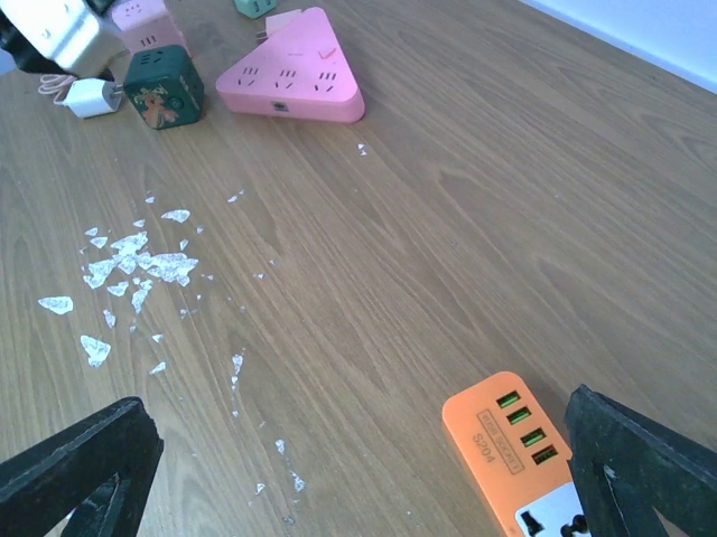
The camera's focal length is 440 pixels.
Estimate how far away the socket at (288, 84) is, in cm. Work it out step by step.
True span ~ 12.8 cm
Endpoints: (231, 110), (345, 59)
Span in the image = sqrt((345 - 231)**2 + (110 - 59)**2) = 125 px
Depth = focal length * true span / span in the image = 440 * 12.8 / 125 = 45.1 cm
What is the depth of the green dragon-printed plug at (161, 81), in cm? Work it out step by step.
True span ~ 7.7 cm
Endpoints: (155, 48), (171, 127)
Span in the image = sqrt((171 - 155)**2 + (127 - 48)**2) = 81 px
Depth = focal length * true span / span in the image = 440 * 7.7 / 81 = 41.8 cm
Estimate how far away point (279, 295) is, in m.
0.328
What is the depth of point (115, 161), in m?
0.444
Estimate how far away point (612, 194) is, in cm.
32.9
